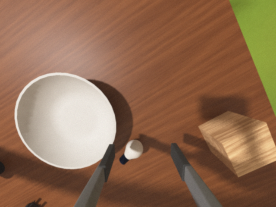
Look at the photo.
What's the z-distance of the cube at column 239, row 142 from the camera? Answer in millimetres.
130 millimetres
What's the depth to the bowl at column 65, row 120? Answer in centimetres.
18.0 centimetres
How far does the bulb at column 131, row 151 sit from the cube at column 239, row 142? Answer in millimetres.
139 millimetres
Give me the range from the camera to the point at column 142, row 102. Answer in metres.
0.177 metres
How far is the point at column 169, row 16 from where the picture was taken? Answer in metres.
0.154 metres
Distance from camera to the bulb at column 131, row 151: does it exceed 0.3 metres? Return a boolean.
false
